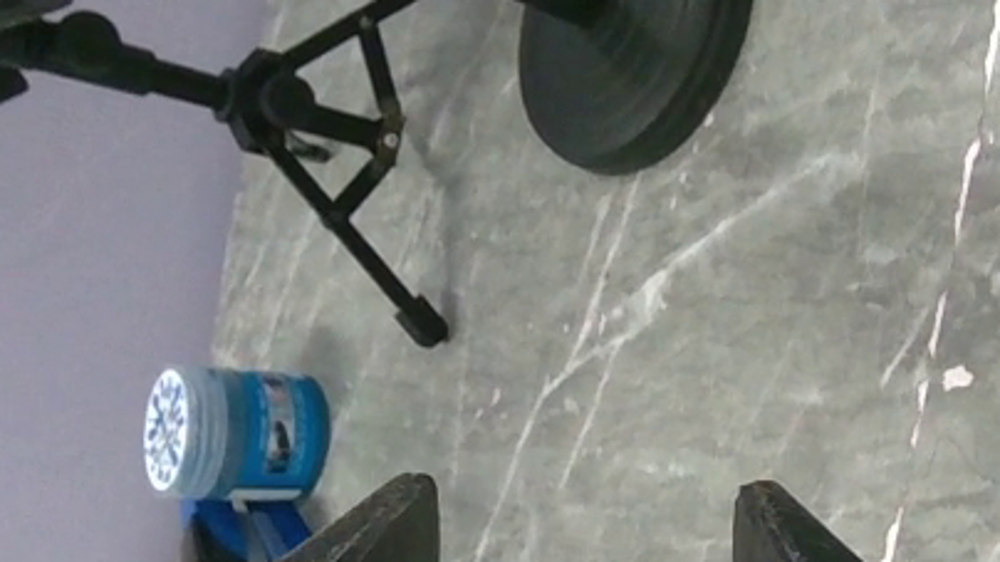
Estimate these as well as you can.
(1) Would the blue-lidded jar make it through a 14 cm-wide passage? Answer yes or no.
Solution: Yes
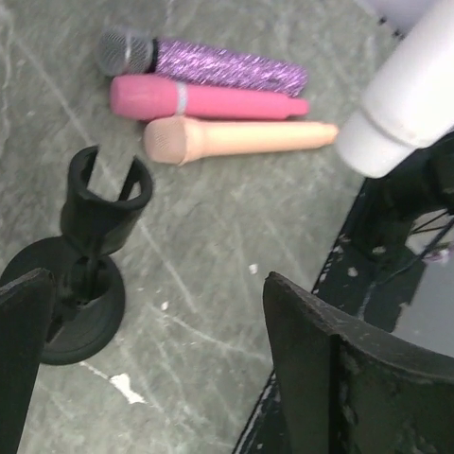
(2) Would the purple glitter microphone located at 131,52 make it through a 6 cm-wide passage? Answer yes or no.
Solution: Yes
